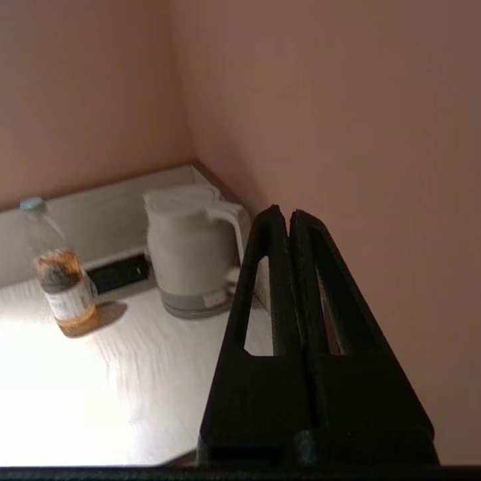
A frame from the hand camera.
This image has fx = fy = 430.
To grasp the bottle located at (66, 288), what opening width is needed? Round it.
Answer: 6 cm
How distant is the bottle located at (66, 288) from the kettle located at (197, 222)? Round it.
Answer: 23 cm
